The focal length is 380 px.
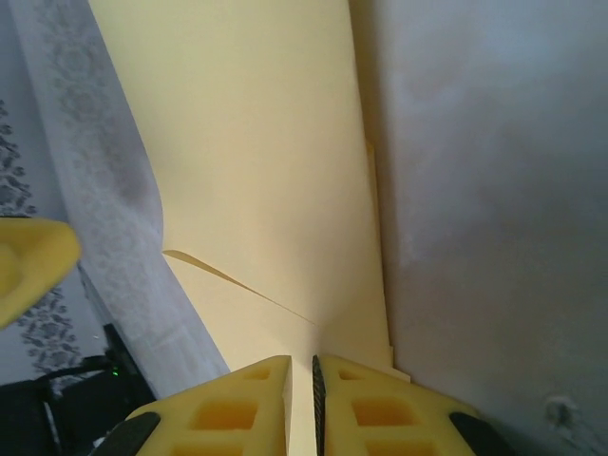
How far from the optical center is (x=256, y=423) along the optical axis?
61 millimetres

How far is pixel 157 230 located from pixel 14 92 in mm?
491

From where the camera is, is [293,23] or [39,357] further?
[39,357]

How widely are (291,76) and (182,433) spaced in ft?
0.221

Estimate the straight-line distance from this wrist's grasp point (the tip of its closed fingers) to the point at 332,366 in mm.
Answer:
14

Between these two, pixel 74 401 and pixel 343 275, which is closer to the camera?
pixel 343 275

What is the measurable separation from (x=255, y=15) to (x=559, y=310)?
7.8 cm

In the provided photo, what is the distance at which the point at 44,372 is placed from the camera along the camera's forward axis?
0.632 m

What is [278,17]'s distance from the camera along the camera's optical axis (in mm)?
74

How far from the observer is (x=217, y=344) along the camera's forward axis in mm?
160

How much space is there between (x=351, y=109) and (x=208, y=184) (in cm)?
6.9

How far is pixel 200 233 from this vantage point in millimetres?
139

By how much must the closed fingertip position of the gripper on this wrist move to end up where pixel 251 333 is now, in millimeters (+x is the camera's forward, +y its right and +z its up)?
(33, -19, 1)

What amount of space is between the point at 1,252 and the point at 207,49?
0.093 metres

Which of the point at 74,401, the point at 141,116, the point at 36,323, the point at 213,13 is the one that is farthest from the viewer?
the point at 36,323

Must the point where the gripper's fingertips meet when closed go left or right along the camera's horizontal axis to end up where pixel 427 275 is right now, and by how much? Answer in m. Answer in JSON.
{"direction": "right", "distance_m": 0.021}

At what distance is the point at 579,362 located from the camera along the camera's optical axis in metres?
0.048

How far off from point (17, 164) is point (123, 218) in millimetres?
418

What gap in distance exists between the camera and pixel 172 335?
0.737ft

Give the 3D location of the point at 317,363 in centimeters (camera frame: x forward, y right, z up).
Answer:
(8.4, 0.3, -3.0)

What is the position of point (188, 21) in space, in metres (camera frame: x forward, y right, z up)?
(0.104, -0.033, 0.059)

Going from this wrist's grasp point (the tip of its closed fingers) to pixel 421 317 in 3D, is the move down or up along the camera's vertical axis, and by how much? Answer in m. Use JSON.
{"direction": "up", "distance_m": 0.020}

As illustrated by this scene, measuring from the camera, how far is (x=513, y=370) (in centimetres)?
5.6

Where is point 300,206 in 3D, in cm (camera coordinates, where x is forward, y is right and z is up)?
(8.5, -0.1, 0.6)

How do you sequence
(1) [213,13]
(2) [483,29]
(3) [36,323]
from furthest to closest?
(3) [36,323]
(1) [213,13]
(2) [483,29]

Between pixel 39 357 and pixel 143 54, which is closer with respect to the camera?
pixel 143 54

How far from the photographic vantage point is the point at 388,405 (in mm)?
71
